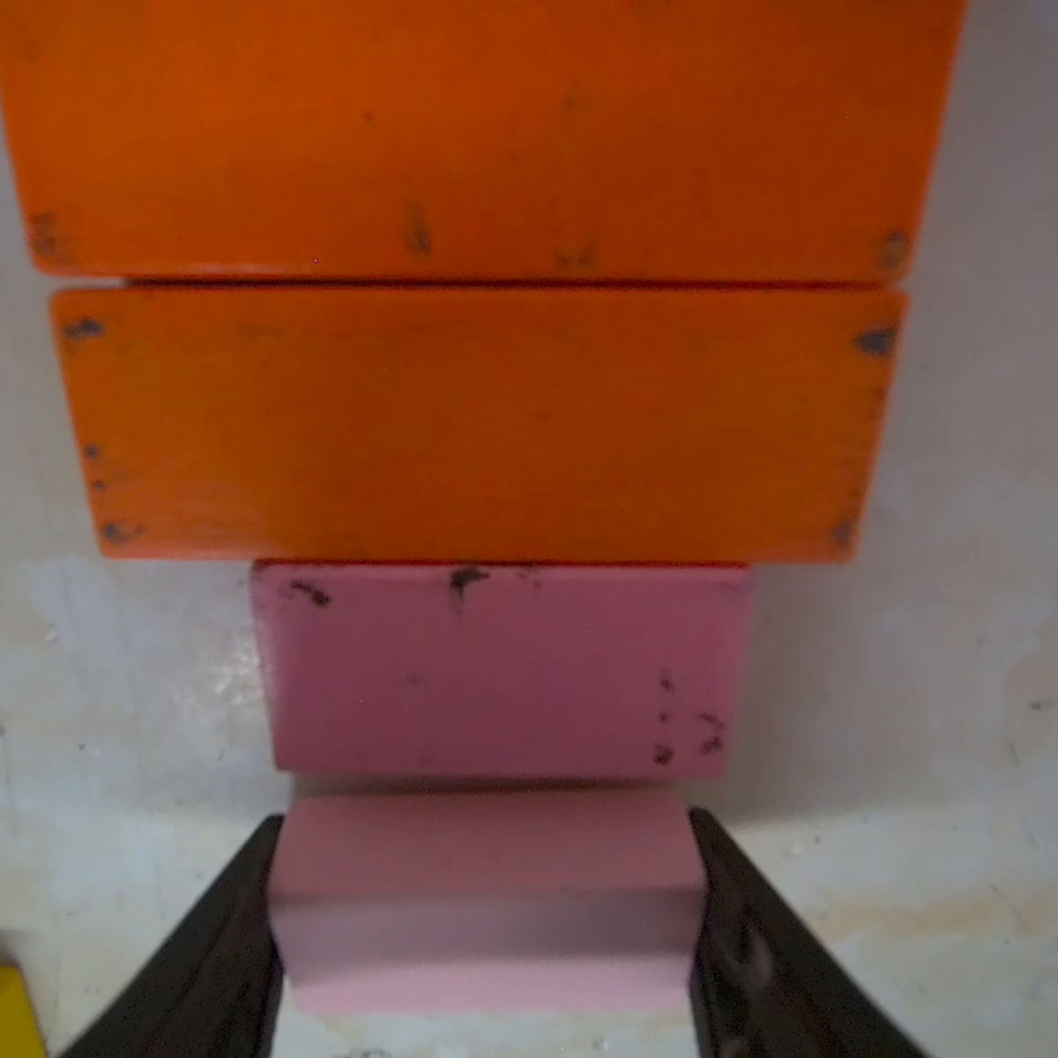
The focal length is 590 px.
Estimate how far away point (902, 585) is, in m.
0.089
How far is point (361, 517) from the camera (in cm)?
7.0
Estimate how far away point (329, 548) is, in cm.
7.1
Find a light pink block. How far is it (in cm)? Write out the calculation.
Position in the image: (487, 901)
Opposite edges: (269, 905), (703, 898)
Apparent size = sqrt((703 - 269)^2 + (905 - 898)^2) = 434 px
Physical size: about 5.9 cm
Distance from the camera = focal length * physical size / apparent size = 590 * 5.9 / 434 = 8.0 cm
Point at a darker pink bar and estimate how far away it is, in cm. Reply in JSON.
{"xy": [499, 674], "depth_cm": 7.7}
